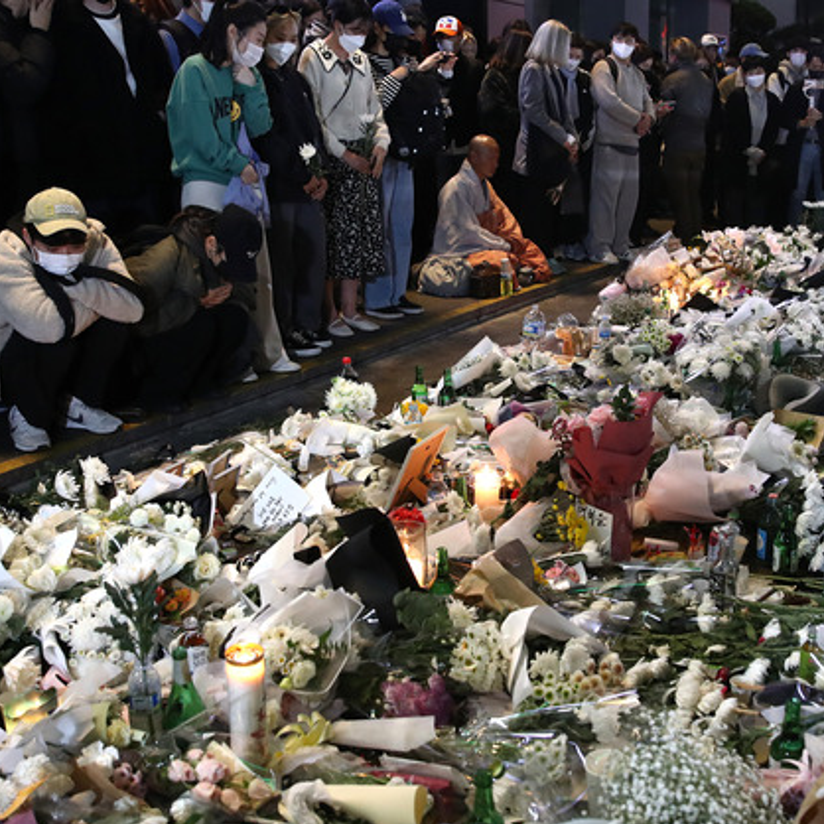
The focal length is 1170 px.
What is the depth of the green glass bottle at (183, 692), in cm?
252.0
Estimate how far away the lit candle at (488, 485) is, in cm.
375.0
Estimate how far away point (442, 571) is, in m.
3.176
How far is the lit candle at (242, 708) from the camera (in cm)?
227.7
